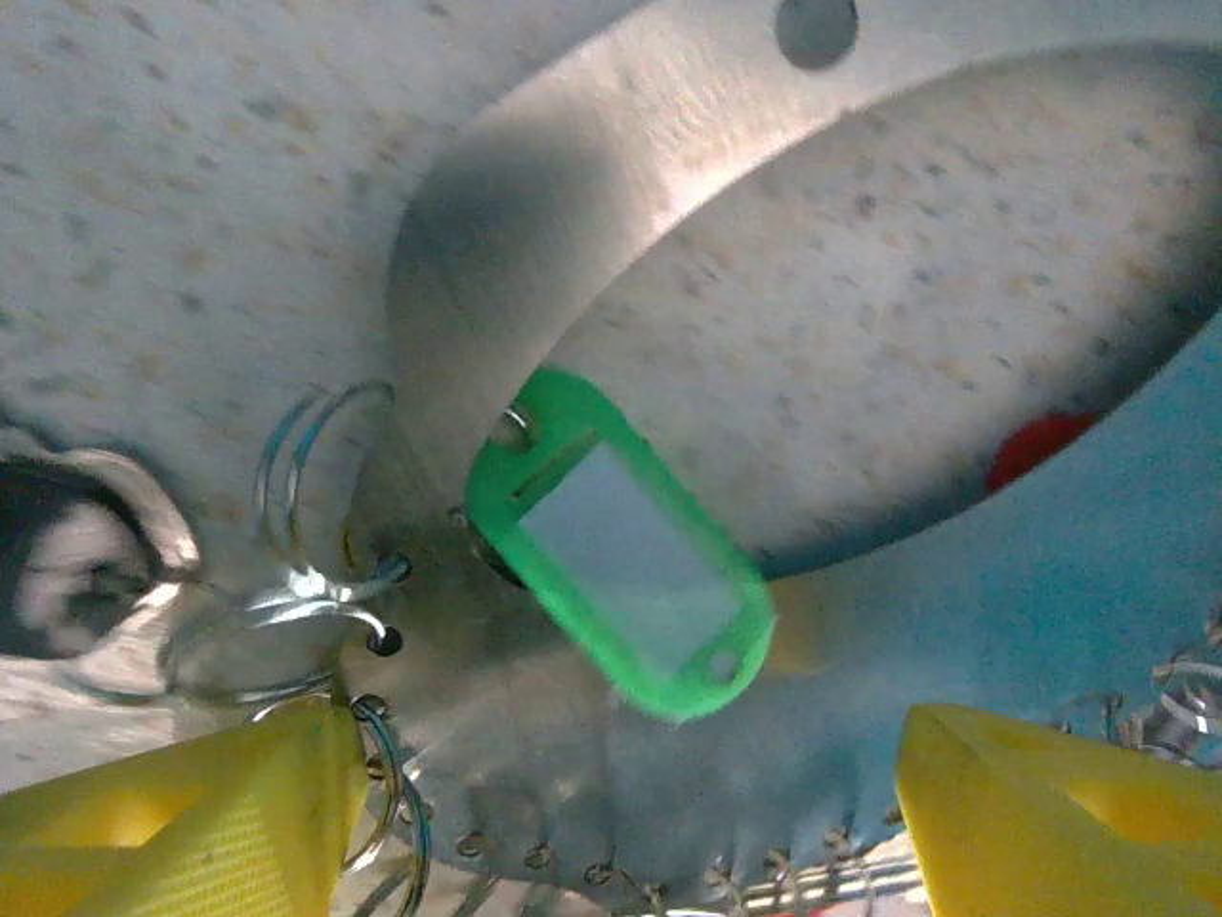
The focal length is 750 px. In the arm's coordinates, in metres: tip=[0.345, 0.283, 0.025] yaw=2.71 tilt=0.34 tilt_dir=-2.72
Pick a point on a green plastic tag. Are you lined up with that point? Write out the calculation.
Green plastic tag: at (623, 545)
Where the gripper would land: (604, 695)
Offset right in the picture ≈ 0.000 m
Offset up in the picture ≈ 0.026 m
Picture right, in the arm's axes = (cos(yaw), sin(yaw)) = (cos(2.71), sin(2.71)) = (-0.908, 0.418)
Picture up, in the arm's axes = (-sin(yaw), cos(yaw)) = (-0.418, -0.908)
Move = offset right * picture right + offset up * picture up = 0.000 * (-0.908, 0.418) + 0.026 * (-0.418, -0.908) = (-0.011, -0.024) m
New position = tip + move = (0.345, 0.283) + (-0.011, -0.024) = (0.334, 0.259) m
Distance to move = sqrt((-0.011)^2 + (-0.024)^2) = 0.026 m
Lined up (within 0.02 m)? 0.026 >= 0.02, so no
